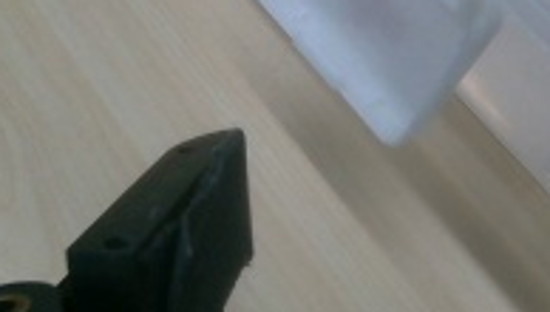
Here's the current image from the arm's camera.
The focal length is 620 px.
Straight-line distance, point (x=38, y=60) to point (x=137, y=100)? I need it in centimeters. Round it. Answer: 4 cm or so.
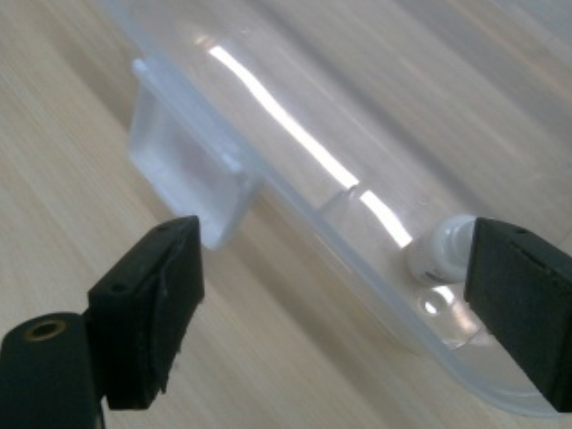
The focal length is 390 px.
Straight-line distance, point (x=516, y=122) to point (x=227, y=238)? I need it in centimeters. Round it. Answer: 20 cm or so.
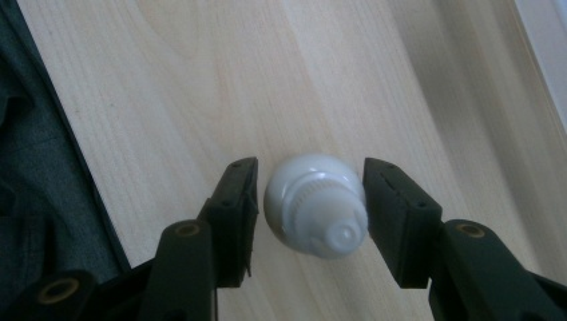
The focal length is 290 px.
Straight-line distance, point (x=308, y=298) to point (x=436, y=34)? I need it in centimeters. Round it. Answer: 14 cm or so.
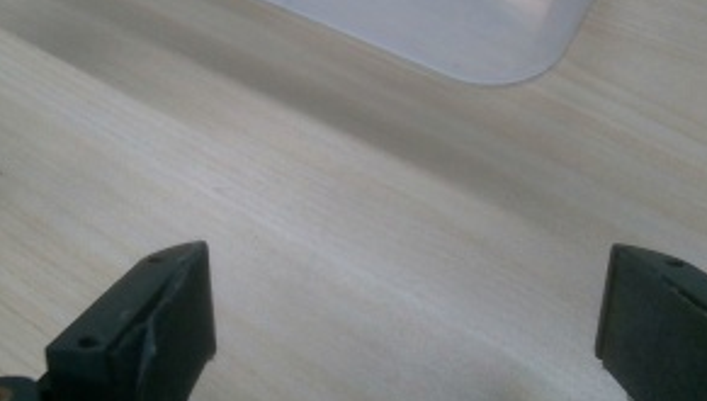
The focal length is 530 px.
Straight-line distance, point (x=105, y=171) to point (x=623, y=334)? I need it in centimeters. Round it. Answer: 14 cm or so.
